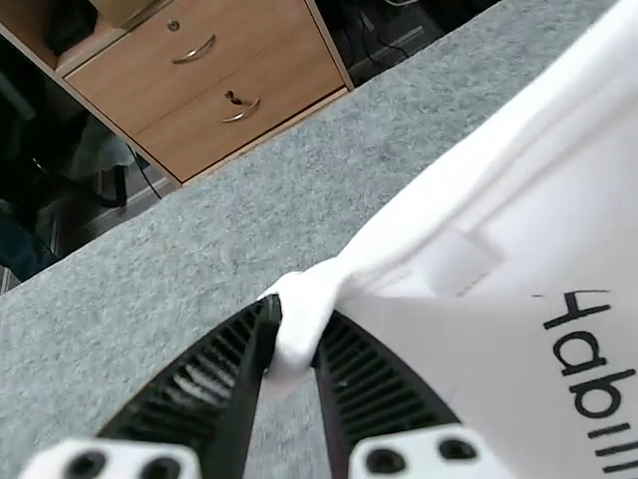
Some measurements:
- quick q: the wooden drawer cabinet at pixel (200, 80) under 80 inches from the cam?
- Yes
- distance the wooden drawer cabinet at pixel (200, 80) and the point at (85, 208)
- It comes to 32.1 inches.
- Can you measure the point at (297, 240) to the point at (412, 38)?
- I get 44.1 inches.
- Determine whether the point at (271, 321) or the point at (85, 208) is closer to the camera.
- The nearer one is the point at (271, 321).
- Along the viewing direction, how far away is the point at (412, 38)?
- I'd estimate 48.4 inches.
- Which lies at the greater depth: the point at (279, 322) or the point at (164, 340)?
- I'd go with the point at (164, 340).
